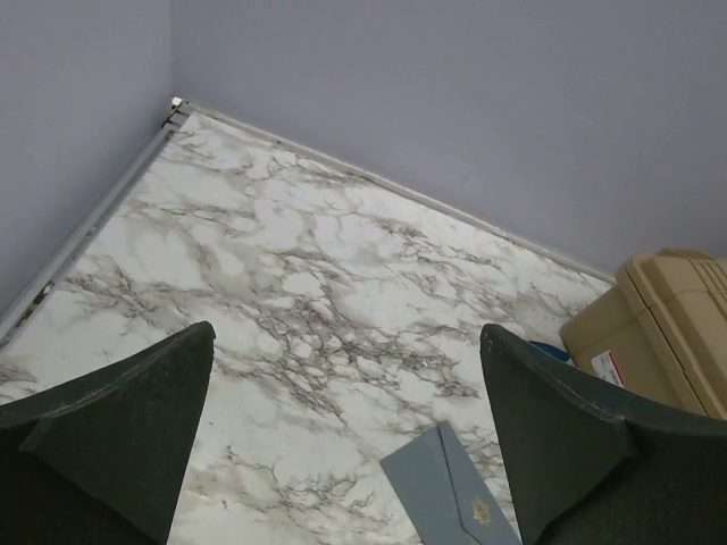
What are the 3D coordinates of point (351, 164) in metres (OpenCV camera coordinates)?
(-0.028, -0.204, 0.798)

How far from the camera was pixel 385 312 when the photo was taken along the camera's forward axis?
0.647 meters

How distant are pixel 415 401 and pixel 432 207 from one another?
37.0 cm

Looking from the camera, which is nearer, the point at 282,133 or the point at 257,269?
the point at 257,269

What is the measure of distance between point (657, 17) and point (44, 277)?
2.639 ft

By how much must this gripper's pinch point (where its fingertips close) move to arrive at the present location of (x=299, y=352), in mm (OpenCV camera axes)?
(-80, 76, 419)

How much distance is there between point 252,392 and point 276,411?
0.118 feet

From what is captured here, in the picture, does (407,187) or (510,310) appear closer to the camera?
(510,310)

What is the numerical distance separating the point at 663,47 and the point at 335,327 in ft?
1.844

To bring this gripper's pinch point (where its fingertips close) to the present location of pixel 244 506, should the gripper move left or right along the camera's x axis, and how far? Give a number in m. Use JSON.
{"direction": "left", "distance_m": 0.120}

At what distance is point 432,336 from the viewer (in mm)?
652

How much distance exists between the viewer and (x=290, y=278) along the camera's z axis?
0.623 meters

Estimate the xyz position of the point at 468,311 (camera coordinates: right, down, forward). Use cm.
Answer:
(16.0, 5.3, 70.3)

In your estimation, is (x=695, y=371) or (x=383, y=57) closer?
(x=695, y=371)

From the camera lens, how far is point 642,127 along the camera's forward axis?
65.3 centimetres

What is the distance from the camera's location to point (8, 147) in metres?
0.429

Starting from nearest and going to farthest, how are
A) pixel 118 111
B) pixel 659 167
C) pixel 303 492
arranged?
pixel 303 492 < pixel 118 111 < pixel 659 167

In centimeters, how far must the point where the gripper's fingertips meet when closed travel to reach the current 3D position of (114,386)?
7.4

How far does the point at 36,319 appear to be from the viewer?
1.591ft

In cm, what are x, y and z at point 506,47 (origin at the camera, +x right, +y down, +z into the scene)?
(19.0, -31.6, 60.3)

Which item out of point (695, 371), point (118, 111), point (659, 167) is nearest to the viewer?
point (695, 371)

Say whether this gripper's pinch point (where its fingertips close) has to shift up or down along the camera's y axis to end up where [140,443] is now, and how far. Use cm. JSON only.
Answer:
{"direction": "down", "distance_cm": 1.9}

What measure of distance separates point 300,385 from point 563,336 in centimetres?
44.9

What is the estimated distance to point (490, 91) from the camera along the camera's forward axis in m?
0.654

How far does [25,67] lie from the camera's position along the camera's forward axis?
1.359 ft

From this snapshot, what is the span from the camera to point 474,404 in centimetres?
61.5

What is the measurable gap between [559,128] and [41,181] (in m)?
0.696
